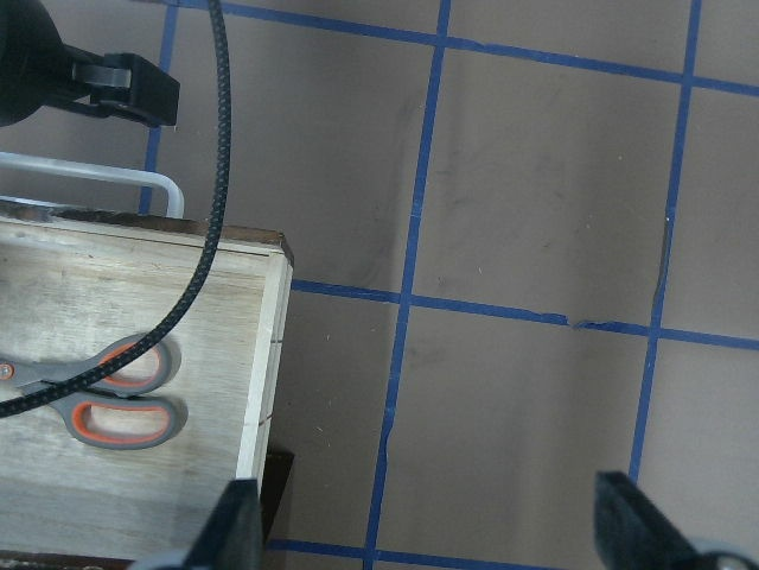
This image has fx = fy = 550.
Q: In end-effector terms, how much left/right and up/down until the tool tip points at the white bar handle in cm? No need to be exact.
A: 25 cm to the left and 12 cm up, roughly.
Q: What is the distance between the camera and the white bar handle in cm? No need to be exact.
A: The white bar handle sits about 36 cm away.
